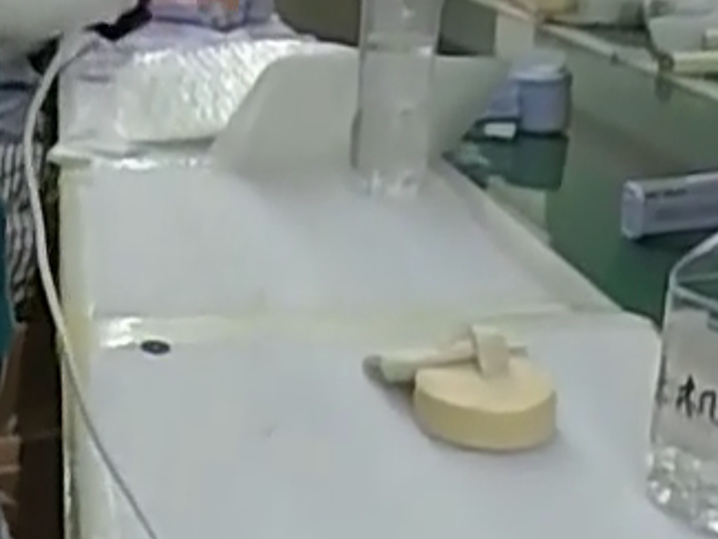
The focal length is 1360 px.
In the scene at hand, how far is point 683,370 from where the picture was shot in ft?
1.81

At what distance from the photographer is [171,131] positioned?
1.23 m

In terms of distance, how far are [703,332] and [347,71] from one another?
0.62 m

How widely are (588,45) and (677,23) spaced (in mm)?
172

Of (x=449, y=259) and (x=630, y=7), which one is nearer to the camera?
(x=449, y=259)

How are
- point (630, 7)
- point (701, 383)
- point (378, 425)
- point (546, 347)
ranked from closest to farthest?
point (701, 383), point (378, 425), point (546, 347), point (630, 7)

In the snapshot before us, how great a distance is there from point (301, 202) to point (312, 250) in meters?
0.05

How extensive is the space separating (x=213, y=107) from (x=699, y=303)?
2.263 ft

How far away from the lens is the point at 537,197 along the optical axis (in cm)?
132.4

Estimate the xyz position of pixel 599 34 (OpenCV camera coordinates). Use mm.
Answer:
(353, -347, 2047)

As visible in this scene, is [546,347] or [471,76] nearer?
[546,347]

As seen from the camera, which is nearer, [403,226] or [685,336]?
[685,336]

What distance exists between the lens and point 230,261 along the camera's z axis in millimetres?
1176

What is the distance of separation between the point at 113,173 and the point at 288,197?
0.498ft

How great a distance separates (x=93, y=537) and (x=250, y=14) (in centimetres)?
158.7

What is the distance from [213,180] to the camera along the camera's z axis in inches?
43.67

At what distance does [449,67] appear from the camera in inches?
44.15

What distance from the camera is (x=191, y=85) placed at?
3.926 feet

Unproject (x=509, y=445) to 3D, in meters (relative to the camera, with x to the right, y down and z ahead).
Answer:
(0.069, 0.081, 0.634)

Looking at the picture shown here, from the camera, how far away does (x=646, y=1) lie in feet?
6.27

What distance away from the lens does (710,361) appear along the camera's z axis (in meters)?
0.55

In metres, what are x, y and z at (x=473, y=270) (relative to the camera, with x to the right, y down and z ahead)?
(0.089, 0.001, 1.070)

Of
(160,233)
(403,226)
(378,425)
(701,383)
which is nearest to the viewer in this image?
(701,383)
